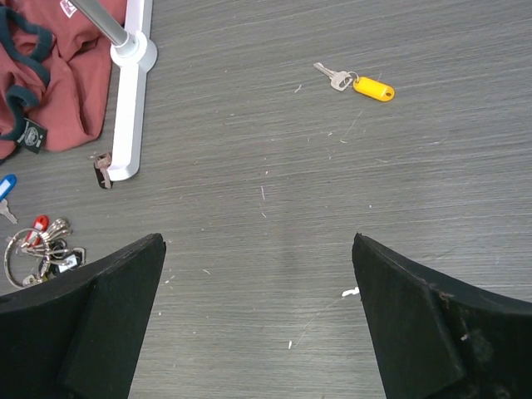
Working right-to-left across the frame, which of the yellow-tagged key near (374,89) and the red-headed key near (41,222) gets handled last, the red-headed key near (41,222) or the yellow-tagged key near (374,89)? The red-headed key.
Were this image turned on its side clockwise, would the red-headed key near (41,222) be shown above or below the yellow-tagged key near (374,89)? Above.
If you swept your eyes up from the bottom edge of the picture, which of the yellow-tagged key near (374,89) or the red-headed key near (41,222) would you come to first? The red-headed key.
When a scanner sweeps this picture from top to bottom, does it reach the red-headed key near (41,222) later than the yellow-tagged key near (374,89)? Yes.
